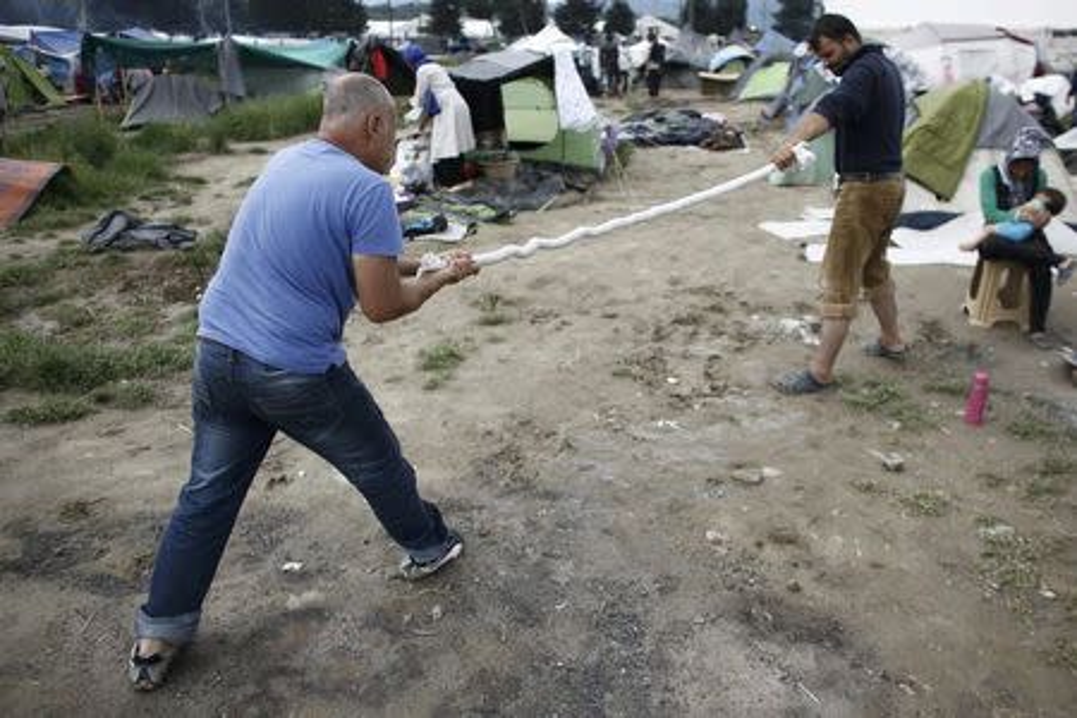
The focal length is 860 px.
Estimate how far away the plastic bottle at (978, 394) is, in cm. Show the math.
Edges: (982, 370), (973, 425)
Physical size ~ 28.3 cm
Size in the image = sqrt((982 - 973)**2 + (425 - 370)**2) = 56 px
Distance = focal length * physical size / size in the image = 860 * 28.3 / 56 = 434.6 cm
